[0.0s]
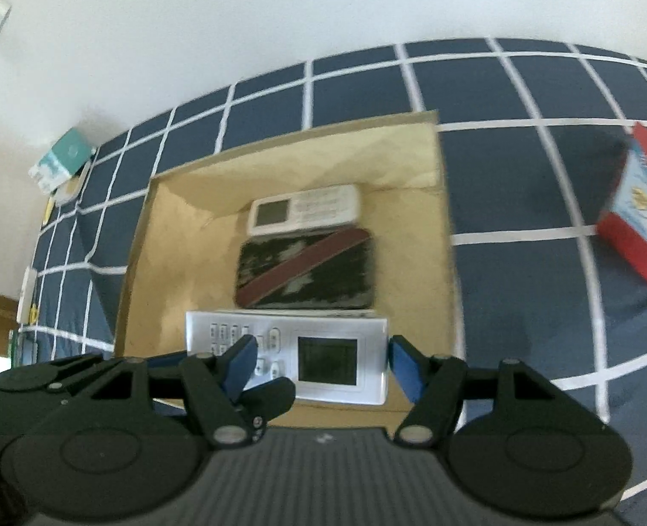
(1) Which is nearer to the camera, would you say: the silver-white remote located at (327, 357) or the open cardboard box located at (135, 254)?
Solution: The silver-white remote.
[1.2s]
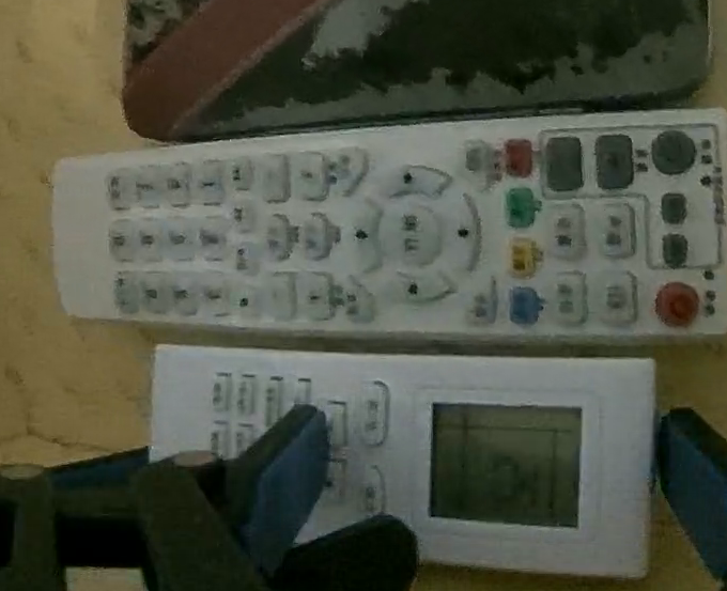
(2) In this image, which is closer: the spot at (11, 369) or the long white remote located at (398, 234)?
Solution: The long white remote located at (398, 234).
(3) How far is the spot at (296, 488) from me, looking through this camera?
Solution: About 4.8 inches.
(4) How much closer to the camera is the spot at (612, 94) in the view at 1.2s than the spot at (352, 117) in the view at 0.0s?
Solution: 9.5 inches.
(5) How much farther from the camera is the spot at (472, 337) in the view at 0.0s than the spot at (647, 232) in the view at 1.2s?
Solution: 4.8 inches.
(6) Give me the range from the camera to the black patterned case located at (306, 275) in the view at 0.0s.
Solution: About 12.1 inches.
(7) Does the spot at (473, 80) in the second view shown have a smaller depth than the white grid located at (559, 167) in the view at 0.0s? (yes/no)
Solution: Yes.
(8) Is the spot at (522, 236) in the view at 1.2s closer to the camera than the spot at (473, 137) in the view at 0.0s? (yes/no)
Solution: Yes.
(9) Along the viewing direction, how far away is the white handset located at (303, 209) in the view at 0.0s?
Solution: About 13.2 inches.
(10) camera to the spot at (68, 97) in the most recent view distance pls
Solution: About 9.6 inches.
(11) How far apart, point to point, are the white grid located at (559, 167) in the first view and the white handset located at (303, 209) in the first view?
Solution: About 12.0 inches.
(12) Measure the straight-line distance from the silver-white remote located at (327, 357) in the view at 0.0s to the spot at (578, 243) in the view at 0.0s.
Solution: About 11.5 inches.
